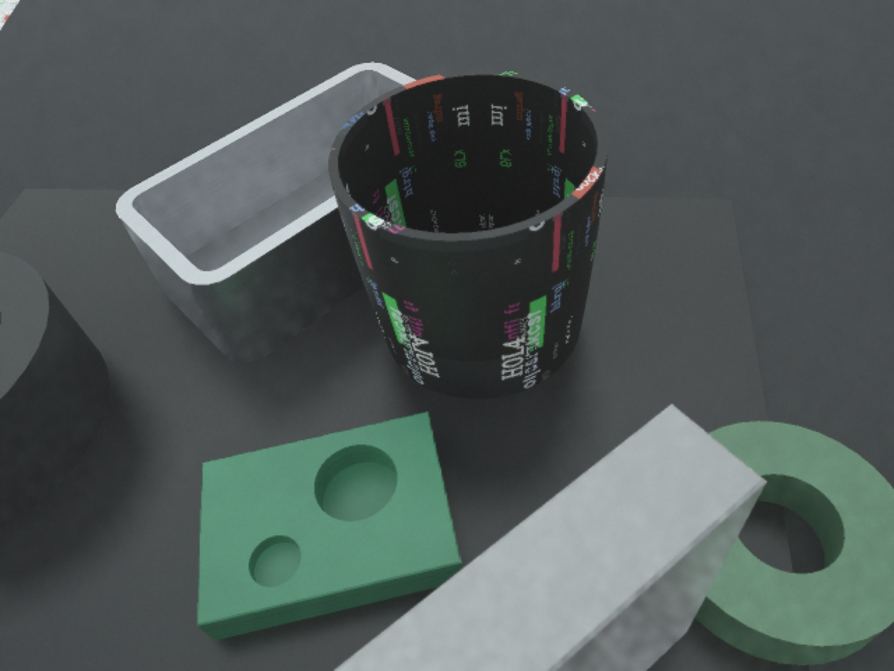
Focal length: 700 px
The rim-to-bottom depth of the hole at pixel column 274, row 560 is 0.6 centimeters.
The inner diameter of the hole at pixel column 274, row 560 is 1.7 centimeters.
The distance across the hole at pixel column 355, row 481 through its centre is 2.9 centimeters.
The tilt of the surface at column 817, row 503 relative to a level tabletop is 90°.
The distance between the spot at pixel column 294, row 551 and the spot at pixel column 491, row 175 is 16.6 centimeters.
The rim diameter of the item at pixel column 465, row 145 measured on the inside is 8.6 centimeters.
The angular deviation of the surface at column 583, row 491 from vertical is 90°.
